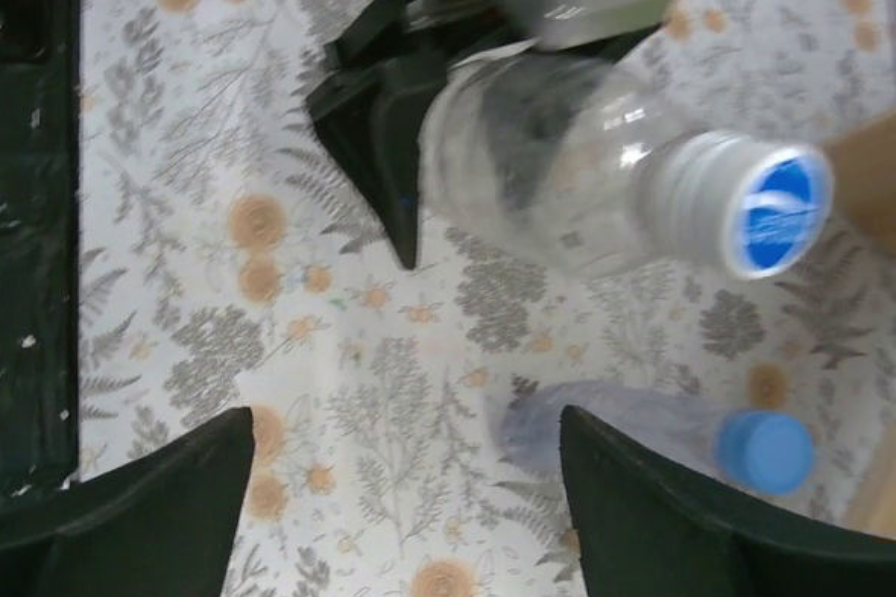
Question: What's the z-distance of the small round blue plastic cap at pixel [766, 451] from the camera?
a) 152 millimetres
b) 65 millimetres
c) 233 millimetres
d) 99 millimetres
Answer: c) 233 millimetres

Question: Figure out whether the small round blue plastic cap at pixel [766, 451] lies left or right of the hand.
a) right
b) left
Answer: a) right

